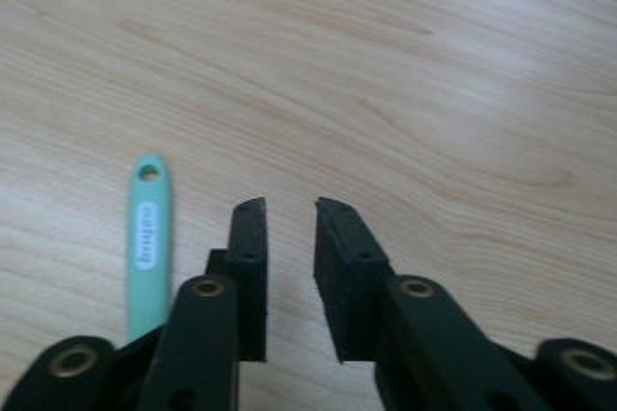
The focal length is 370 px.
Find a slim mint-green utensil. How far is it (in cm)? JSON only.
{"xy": [149, 238], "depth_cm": 12.9}
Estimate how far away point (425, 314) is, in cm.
6.3
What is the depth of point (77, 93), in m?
0.155
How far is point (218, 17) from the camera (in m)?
0.178
